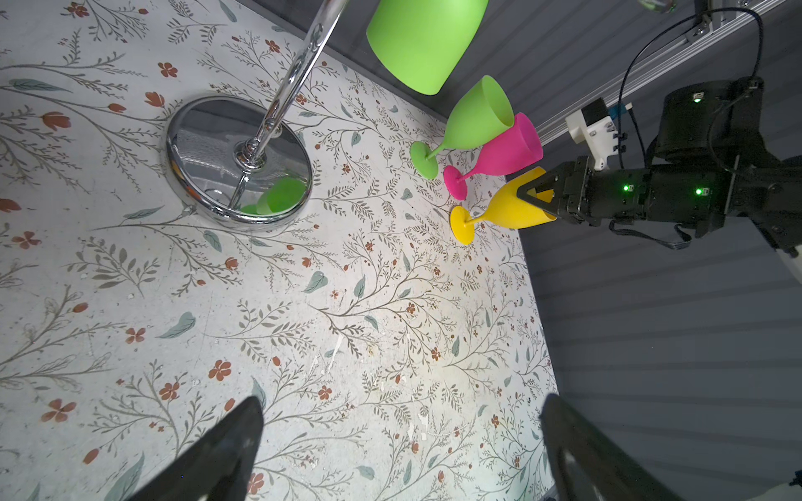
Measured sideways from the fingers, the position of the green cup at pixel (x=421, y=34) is 0.020 metres to the right.
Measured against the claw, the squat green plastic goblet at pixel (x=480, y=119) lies right.
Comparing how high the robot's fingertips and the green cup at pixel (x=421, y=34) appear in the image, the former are lower.
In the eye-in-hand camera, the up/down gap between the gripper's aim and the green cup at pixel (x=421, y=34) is 0.132 metres up.
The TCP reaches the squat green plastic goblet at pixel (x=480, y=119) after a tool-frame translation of 0.124 metres to the right, 0.064 metres up and 0.395 metres forward.
